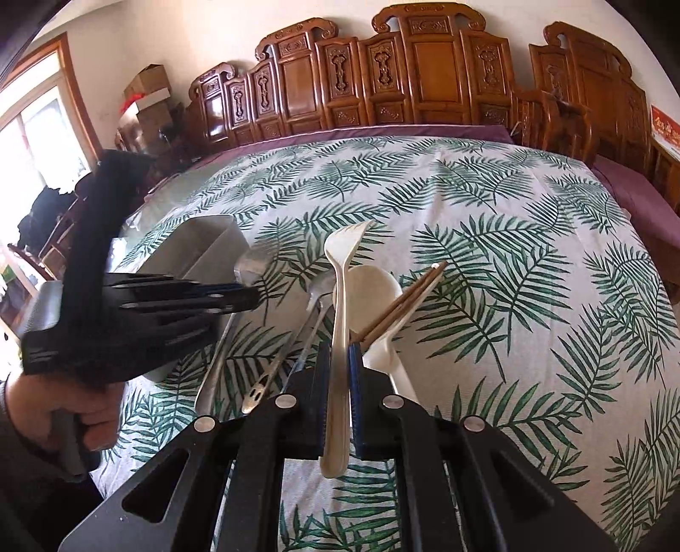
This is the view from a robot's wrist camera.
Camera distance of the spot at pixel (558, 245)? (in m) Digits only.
0.21
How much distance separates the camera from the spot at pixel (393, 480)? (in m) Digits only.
0.12
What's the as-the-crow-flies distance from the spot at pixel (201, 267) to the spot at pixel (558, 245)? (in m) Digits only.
0.39
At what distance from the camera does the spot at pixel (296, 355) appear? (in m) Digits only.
0.20
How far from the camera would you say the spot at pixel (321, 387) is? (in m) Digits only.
0.09
